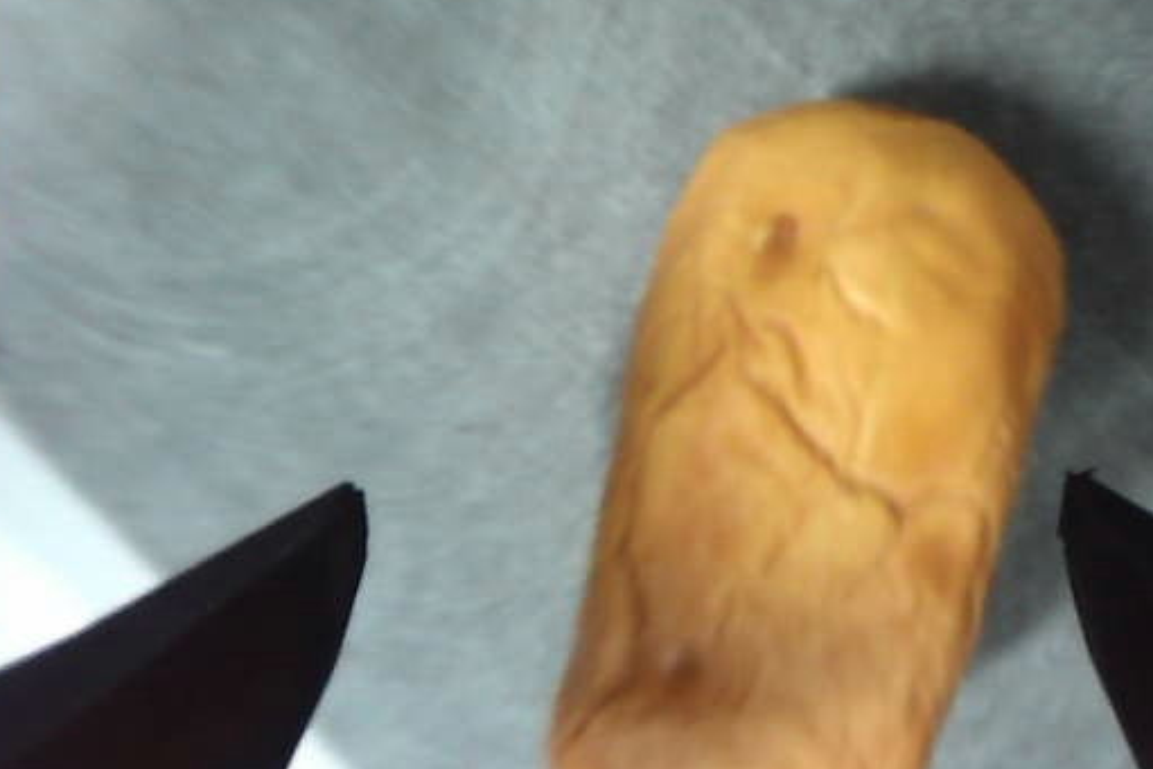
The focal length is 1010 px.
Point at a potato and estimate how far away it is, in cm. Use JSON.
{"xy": [820, 454], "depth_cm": 9.9}
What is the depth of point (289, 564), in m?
0.103
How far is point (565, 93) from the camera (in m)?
0.150
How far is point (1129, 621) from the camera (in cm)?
10.5
